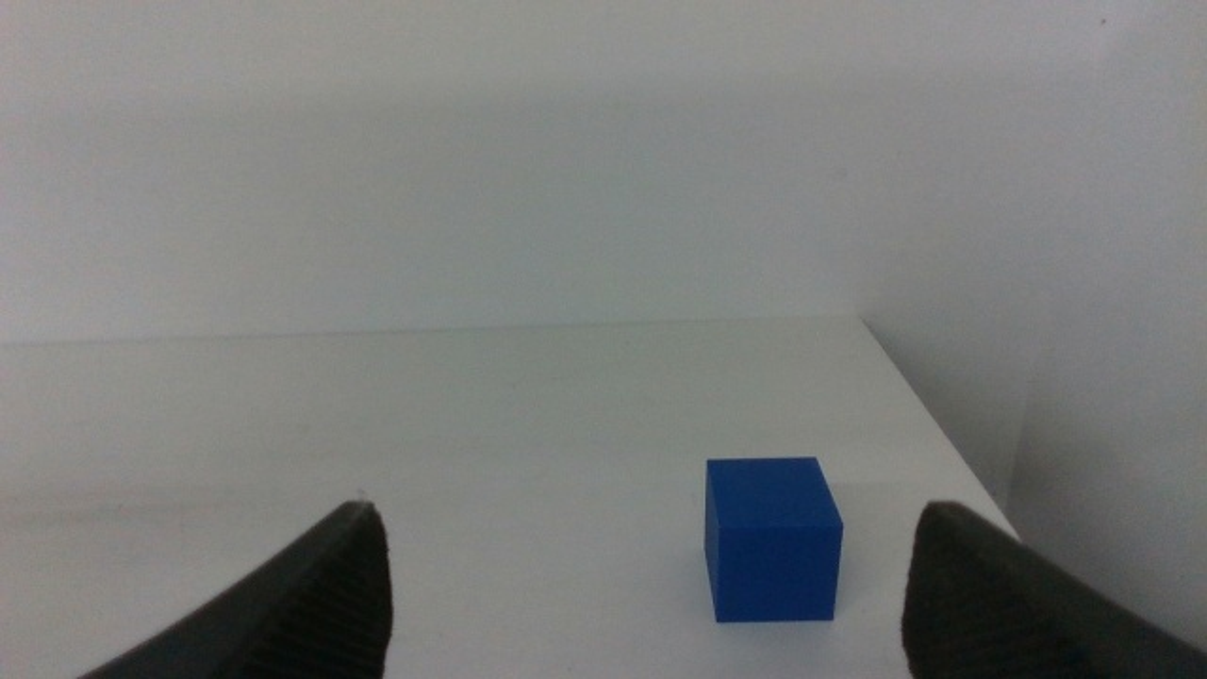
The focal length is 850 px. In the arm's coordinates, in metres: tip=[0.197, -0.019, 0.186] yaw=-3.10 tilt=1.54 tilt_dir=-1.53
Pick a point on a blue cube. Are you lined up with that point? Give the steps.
Blue cube: pixel (772, 538)
Spot straight below the gripper: below the picture
Error right in the picture ~ 0.057 m
Error up in the picture ~ 0.189 m
Picture right, in the arm's axes = (cos(yaw), sin(yaw)) = (cos(-3.10), sin(-3.10)) = (-0.999, -0.042)
Picture up, in the arm's axes = (-sin(yaw), cos(yaw)) = (0.042, -0.999)
Move = error right * picture right + error up * picture up = 0.057 * (-0.999, -0.042) + 0.189 * (0.042, -0.999) = (-0.049, -0.191) m
New position = tip + move = (0.197, -0.019) + (-0.049, -0.191) = (0.148, -0.210) m
Length of the move = sqrt((-0.049)**2 + (-0.191)**2) = 0.197 m
Lined up (within 0.02 m)? 0.197 >= 0.02, so no
